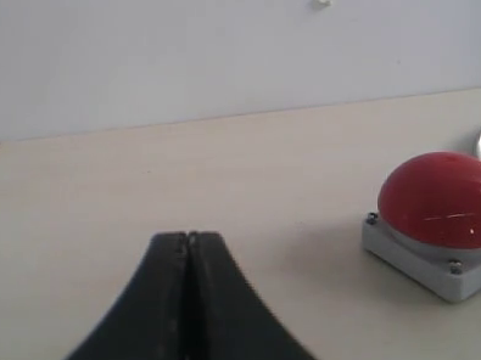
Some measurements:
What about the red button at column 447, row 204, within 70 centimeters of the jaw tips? Yes
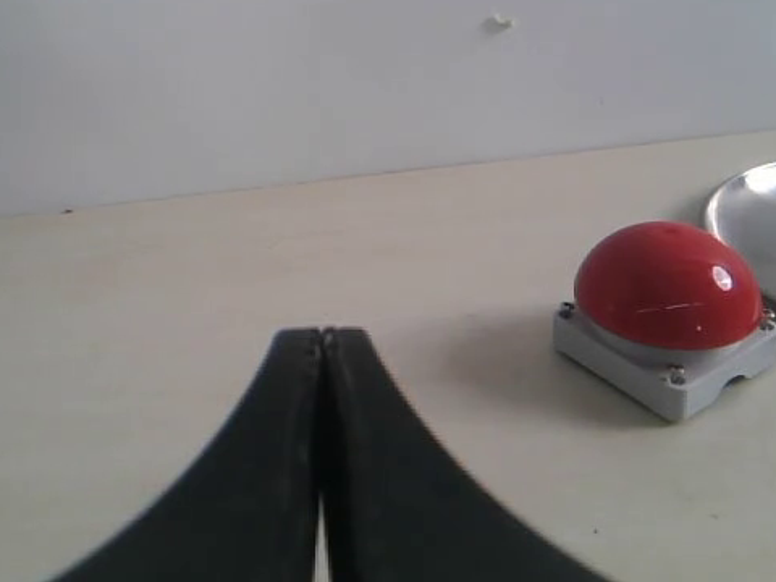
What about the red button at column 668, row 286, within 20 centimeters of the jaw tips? No
